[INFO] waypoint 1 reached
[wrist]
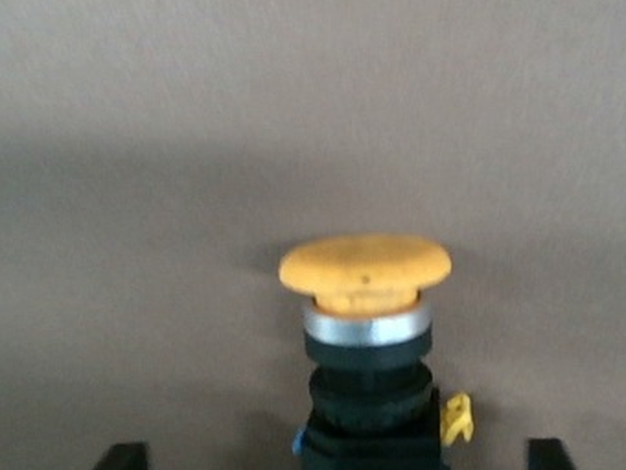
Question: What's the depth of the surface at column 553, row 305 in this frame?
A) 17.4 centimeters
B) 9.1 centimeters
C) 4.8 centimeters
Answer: A)

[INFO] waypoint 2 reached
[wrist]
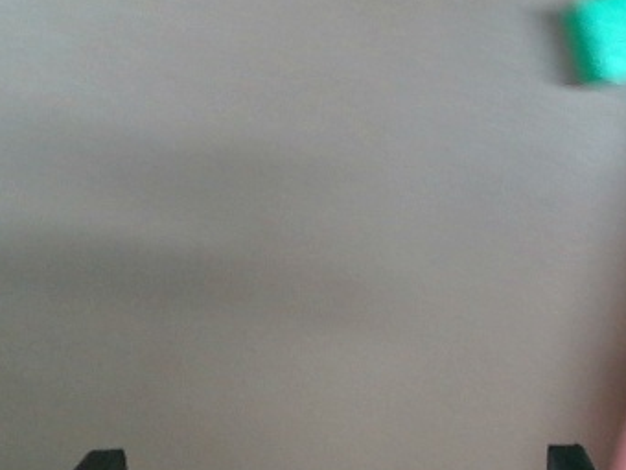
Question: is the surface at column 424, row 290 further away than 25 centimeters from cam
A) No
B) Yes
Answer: B)

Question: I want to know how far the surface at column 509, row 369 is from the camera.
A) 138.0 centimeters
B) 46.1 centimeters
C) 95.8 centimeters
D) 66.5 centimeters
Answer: B)

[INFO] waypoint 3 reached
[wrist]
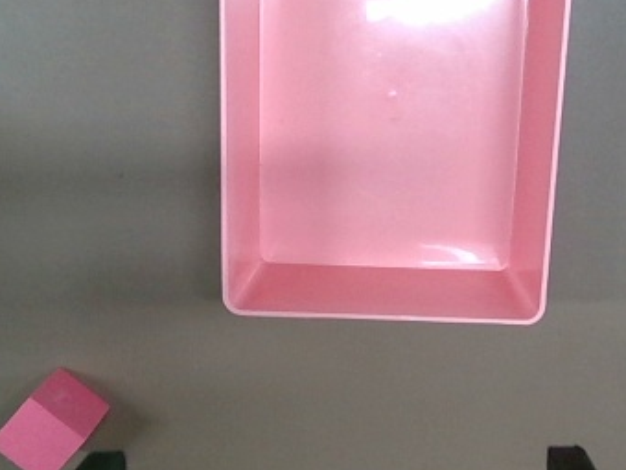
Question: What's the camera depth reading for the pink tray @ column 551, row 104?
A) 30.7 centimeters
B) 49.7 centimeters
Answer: B)

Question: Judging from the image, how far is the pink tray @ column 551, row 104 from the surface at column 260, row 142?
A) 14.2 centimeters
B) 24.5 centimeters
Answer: B)

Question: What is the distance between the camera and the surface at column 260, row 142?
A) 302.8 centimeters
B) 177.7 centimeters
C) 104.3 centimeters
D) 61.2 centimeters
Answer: D)

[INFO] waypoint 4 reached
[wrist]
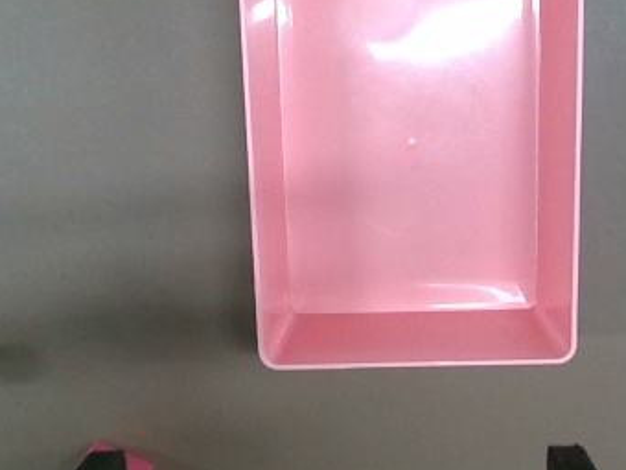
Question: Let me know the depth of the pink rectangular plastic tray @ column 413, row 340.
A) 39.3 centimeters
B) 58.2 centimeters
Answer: B)

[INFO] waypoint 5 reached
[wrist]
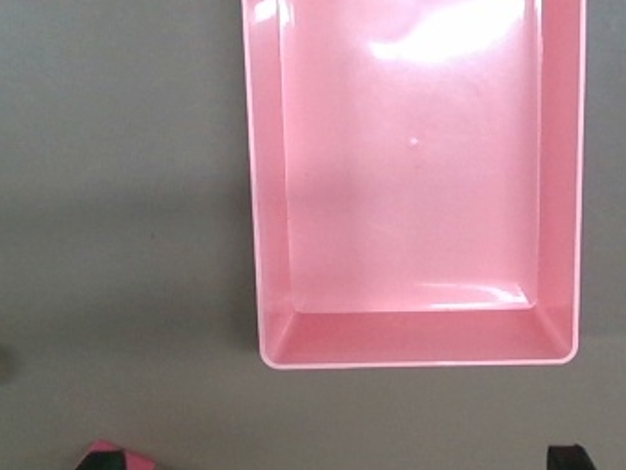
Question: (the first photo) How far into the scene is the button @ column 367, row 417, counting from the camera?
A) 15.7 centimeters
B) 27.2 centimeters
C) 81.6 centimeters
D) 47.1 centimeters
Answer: A)

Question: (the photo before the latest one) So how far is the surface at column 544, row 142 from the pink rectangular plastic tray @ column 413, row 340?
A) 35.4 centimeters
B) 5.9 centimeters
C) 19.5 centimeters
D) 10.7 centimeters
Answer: C)

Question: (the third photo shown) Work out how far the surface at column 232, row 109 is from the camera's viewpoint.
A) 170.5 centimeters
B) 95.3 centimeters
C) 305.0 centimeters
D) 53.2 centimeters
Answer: D)

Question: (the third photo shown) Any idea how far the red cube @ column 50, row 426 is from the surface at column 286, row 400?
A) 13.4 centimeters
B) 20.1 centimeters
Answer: B)

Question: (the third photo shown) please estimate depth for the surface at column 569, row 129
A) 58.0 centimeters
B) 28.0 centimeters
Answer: A)

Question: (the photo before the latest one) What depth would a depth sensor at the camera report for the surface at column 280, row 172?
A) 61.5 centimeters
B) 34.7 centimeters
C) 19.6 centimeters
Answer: A)

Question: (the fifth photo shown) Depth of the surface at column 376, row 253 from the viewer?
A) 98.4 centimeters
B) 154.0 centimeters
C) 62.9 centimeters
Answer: C)

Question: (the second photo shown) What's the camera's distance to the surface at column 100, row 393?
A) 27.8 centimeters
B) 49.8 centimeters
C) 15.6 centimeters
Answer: B)

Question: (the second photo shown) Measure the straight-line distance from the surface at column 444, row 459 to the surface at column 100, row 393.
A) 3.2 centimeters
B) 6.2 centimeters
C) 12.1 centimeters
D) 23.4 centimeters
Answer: D)

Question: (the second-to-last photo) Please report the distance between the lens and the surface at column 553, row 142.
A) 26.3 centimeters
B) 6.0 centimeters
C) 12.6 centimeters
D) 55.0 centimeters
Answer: D)

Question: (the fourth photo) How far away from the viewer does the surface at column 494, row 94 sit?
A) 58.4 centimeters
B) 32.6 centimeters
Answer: A)

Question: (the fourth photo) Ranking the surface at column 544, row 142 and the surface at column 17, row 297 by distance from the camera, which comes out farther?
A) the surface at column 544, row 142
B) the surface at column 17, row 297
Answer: B)

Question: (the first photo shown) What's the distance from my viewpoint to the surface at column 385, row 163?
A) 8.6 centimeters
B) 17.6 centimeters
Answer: B)

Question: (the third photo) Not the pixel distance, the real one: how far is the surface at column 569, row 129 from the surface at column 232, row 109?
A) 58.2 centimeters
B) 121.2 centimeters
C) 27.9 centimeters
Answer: C)

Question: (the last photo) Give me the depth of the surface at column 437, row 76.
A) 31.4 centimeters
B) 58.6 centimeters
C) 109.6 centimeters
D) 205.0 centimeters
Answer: B)

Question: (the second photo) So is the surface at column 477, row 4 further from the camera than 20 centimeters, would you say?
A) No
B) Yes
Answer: B)

